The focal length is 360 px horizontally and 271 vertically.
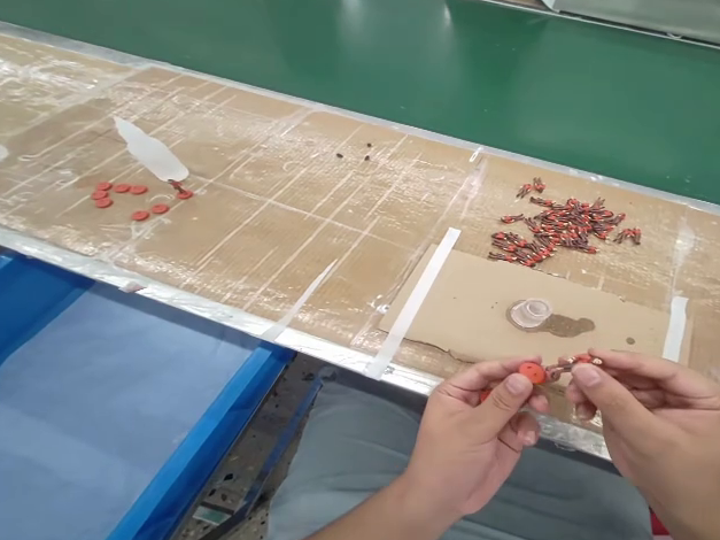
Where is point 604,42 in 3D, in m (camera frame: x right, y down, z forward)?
(0.509, -0.641, 0.659)

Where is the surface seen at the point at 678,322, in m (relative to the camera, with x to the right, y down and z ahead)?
(0.338, 0.075, 0.326)

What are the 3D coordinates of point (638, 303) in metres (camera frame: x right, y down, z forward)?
(0.304, 0.049, 0.343)

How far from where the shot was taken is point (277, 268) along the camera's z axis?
0.427m

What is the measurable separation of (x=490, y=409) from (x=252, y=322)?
0.265 meters

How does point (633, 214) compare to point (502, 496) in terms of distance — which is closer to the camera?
point (502, 496)

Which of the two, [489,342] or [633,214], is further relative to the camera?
[633,214]

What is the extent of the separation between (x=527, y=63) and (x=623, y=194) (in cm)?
54.5

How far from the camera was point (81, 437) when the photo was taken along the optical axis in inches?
23.81

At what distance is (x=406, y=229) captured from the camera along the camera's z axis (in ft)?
1.416

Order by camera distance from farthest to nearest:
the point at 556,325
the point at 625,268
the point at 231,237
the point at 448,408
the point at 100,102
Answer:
the point at 100,102
the point at 231,237
the point at 625,268
the point at 556,325
the point at 448,408

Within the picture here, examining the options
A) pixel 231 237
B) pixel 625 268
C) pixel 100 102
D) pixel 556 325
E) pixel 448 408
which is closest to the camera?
pixel 448 408

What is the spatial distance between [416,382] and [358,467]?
8.03 inches

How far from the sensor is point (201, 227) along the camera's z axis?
473 mm

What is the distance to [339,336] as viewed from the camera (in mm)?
374

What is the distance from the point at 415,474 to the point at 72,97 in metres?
0.794

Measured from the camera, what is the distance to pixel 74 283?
735 millimetres

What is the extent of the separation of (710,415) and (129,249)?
557 mm

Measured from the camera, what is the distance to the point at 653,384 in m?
0.190

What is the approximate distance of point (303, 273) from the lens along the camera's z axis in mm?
419

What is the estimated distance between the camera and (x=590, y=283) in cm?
36.2

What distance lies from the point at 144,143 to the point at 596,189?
0.554m

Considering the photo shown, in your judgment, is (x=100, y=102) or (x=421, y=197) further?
(x=100, y=102)
